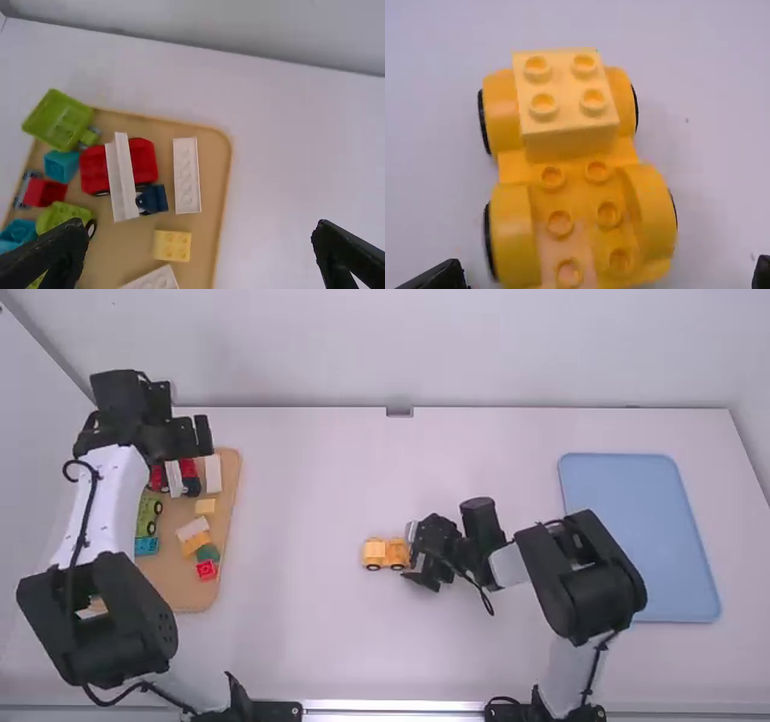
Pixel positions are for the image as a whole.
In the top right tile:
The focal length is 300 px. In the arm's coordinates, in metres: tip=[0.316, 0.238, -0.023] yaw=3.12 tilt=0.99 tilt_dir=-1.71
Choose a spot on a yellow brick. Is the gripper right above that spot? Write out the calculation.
Yellow brick: pixel (566, 124)
Going straight down, the gripper lands at: (609, 274)
Gap right in the image ≈ -0.017 m
Gap up in the image ≈ 0.042 m
Image right, in the arm's axes = (cos(yaw), sin(yaw)) = (cos(3.12), sin(3.12)) = (-1.000, 0.022)
Image up, in the arm's axes = (-sin(yaw), cos(yaw)) = (-0.022, -1.000)
Move = gap right × image right + gap up × image up = -0.017 × (-1.000, 0.022) + 0.042 × (-0.022, -1.000) = (0.016, -0.042) m
New position = tip + move = (0.316, 0.238) + (0.016, -0.042) = (0.332, 0.196) m
Length of the move = √(0.016² + (-0.042)²) = 0.045 m
Lined up (within 0.02 m)? 0.045 ≥ 0.02, so no
